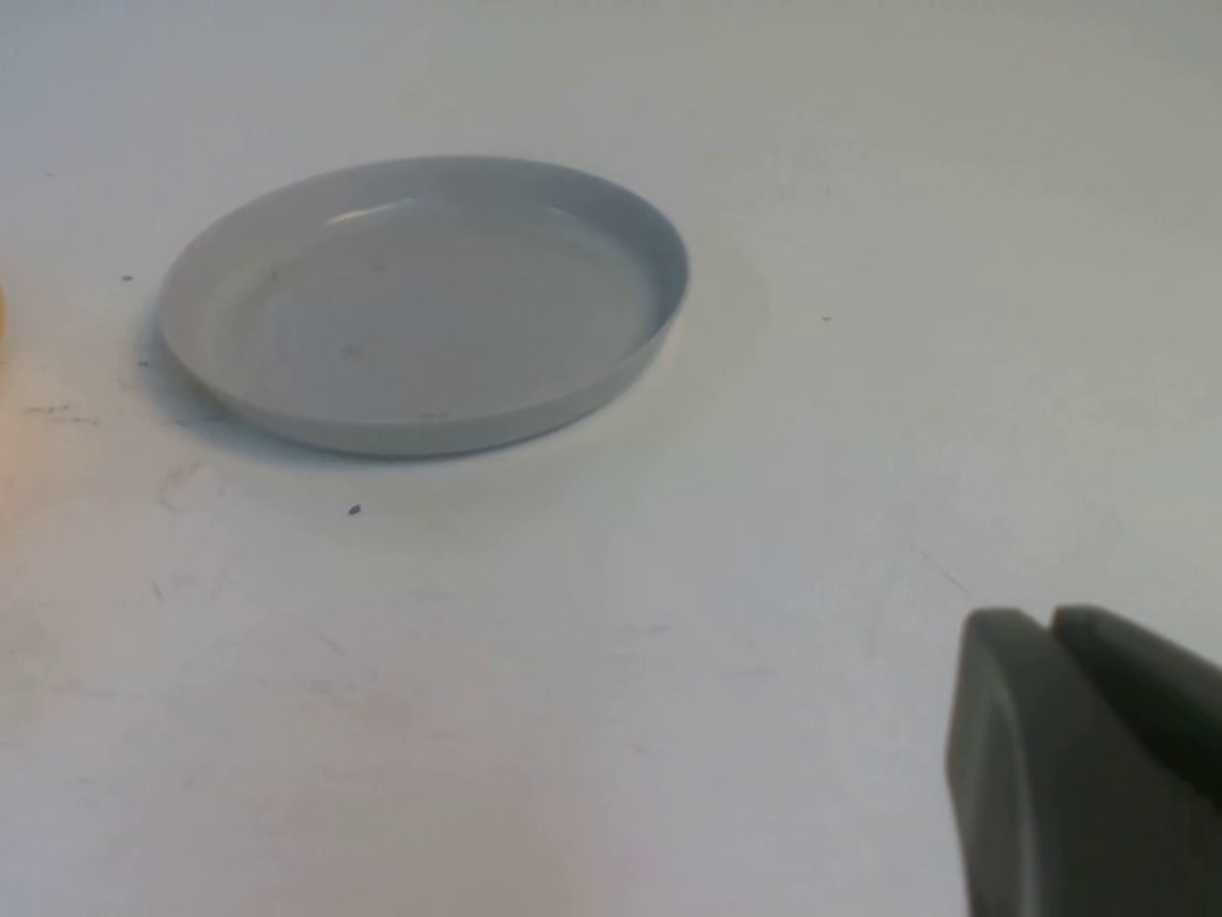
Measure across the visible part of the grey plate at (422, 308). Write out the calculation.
Real size ≈ 18.1 cm
Opposite edges: (157, 307), (680, 307)
Size in pixels = 680 - 157 = 523 px
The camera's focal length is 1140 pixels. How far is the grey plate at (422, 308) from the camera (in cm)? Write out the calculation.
Depth = focal length * real size / size in pixels = 1140 * 18.1 / 523 = 39.5 cm
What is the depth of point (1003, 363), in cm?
39.9
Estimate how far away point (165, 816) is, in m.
0.26
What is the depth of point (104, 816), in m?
0.26
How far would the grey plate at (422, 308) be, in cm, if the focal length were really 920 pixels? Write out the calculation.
Depth = focal length * real size / size in pixels = 920 * 18.1 / 523 = 31.8 cm
